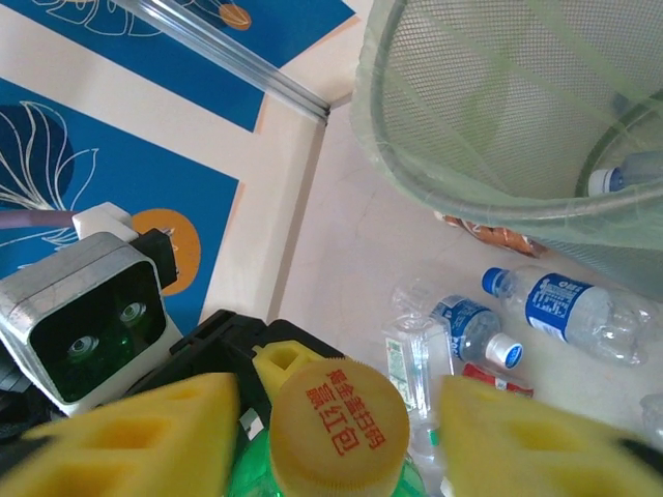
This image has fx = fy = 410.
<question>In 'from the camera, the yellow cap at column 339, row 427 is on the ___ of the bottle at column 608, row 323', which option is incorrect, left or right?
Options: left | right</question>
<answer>right</answer>
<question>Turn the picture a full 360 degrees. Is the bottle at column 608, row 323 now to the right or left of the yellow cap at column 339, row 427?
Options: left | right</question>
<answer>right</answer>
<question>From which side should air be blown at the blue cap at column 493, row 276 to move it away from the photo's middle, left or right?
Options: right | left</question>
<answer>left</answer>
